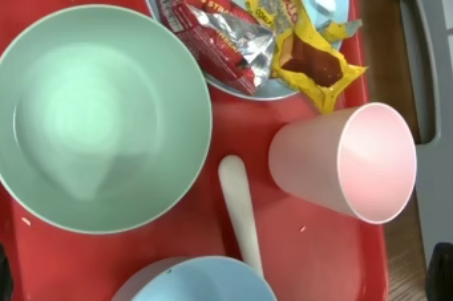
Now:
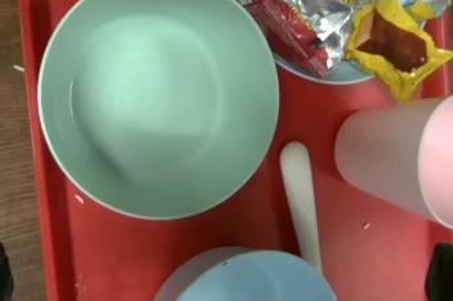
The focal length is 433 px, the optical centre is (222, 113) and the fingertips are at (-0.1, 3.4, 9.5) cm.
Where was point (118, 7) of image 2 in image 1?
[58, 38]
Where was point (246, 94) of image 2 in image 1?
[183, 114]
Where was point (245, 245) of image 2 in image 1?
[189, 254]
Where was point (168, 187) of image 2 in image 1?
[113, 203]
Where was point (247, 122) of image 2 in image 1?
[185, 139]
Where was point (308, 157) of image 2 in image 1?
[244, 168]
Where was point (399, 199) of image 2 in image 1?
[325, 201]
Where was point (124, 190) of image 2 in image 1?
[71, 209]
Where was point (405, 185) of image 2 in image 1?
[330, 188]
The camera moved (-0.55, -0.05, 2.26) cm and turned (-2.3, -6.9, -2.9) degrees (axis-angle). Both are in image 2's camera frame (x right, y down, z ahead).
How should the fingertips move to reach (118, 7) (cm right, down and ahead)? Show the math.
Same point in image 1: (58, 38)
Lens distortion: small
Without the rotation = (58, 38) rotated by (2.3, 6.9, 2.9) degrees = (118, 16)
Parallax in y = 16 - 7 = 9 px, too small to triangulate
Estimated depth ≈ 22.1 cm
Right of the camera = (x - centre x) · depth / focal length = (118 - 222) · 22.1 / 433 = -5.3 cm
Down from the camera = (y - centre y) · depth / focal length = (7 - 113) · 22.1 / 433 = -5.4 cm
Offset = (right, down, depth) - fingertips = (-5.3, -5.4, 22.1) - (-0.1, 3.4, 9.5) = (-5.2, -8.8, 12.6) cm
If I closed now, would that point be between the fingertips? no
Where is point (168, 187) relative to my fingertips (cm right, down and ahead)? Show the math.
Same point in image 1: (113, 203)
Lens distortion: small
Without the rotation = (113, 203) rotated by (2.3, 6.9, 2.9) degrees = (164, 179)
Parallax in y = 179 - 187 = -8 px, too small to triangulate
Estimated depth ≈ 24.0 cm
Right of the camera = (x - centre x) · depth / focal length = (168 - 222) · 24.0 / 433 = -3.0 cm
Down from the camera = (y - centre y) · depth / focal length = (187 - 113) · 24.0 / 433 = 4.1 cm
Offset = (right, down, depth) - fingertips = (-3.0, 4.1, 24.0) - (-0.1, 3.4, 9.5) = (-2.9, 0.7, 14.5) cm
If I closed now, would that point be between the fingertips? no
